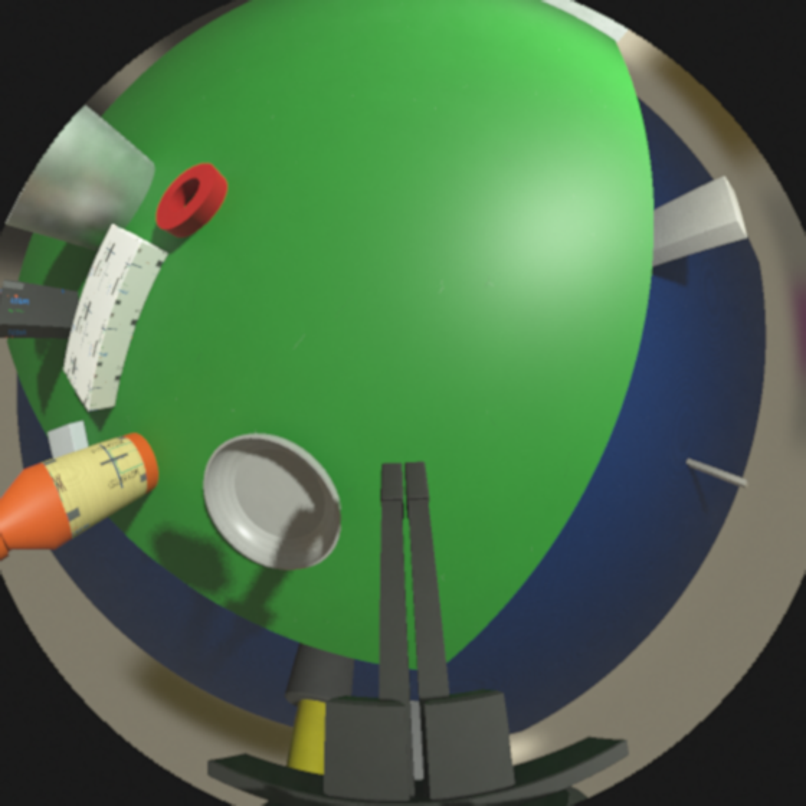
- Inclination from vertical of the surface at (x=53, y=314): 0°
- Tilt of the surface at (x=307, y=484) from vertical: 90°
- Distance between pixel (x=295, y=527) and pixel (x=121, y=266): 23.7 cm
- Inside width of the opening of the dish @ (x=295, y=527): 9.1 cm
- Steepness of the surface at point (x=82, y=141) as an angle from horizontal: 89°
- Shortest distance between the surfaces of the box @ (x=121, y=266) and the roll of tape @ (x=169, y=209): 1.5 cm
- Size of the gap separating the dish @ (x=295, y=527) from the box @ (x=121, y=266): 13.7 cm
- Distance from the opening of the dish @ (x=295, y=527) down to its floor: 2.0 cm
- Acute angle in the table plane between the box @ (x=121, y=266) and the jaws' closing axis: 56°
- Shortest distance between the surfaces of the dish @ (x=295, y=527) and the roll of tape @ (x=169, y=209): 16.1 cm
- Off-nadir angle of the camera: 7°
